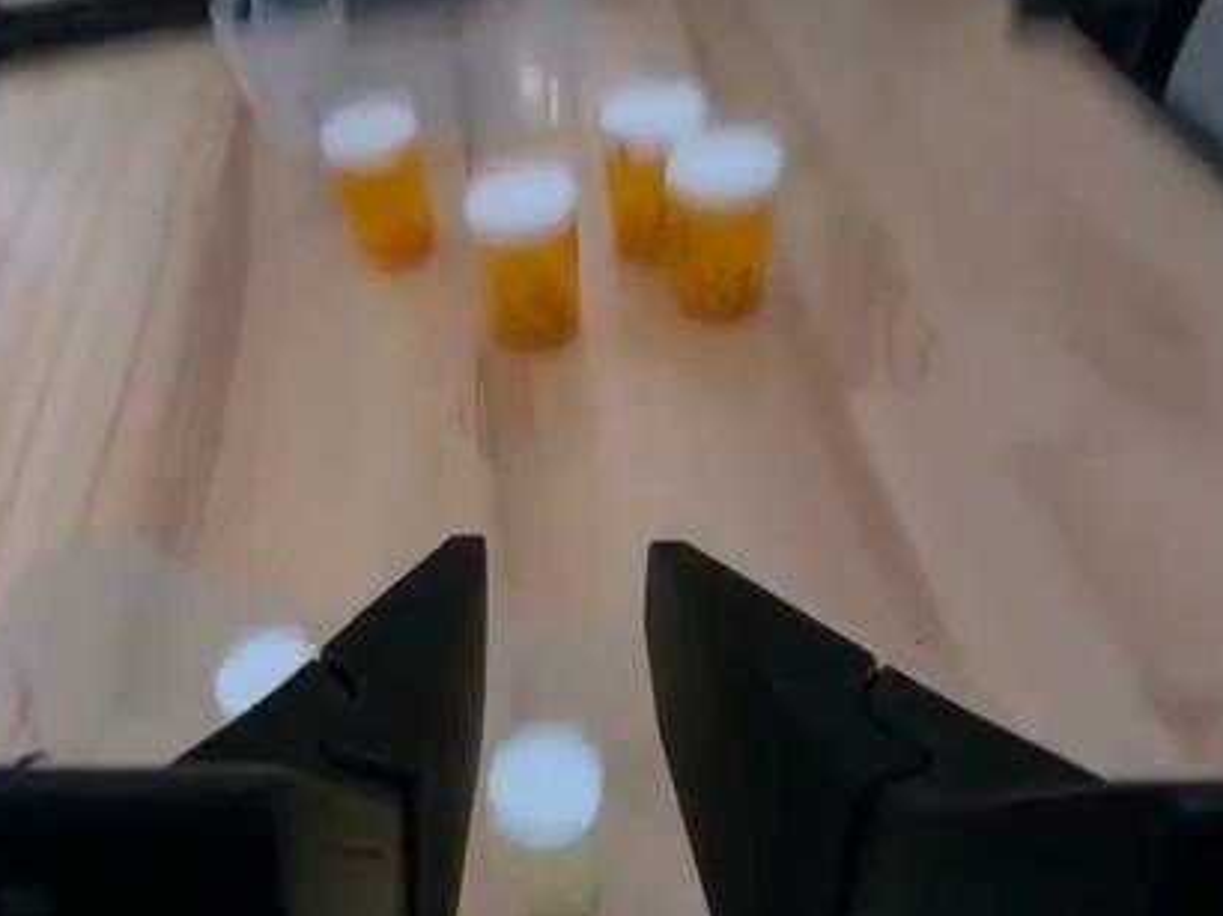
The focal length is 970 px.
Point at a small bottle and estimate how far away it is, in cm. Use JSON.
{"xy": [371, 132], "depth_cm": 43.4}
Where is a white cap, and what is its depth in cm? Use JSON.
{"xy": [550, 774], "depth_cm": 22.4}
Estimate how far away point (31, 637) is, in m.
0.35
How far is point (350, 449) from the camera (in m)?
0.40
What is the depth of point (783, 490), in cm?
35.3
